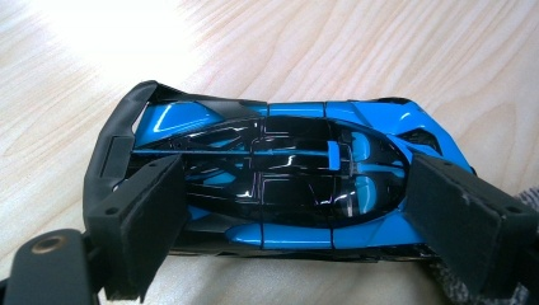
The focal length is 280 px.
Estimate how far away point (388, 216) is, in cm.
9.8
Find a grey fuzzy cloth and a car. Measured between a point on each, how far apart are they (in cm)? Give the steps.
Grey fuzzy cloth: at (455, 290), depth: about 9.5 cm
Car: at (296, 167), depth: about 10.3 cm
Gap in the image plane: about 6.9 cm
Depth gap = 10.3 - 9.5 = 0.8 cm
Distance = sqrt(gap in the image plane^2 + depth gap^2) = sqrt(6.9^2 + 0.8^2) = 6.9 cm
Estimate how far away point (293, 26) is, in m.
0.184
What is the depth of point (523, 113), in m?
0.149
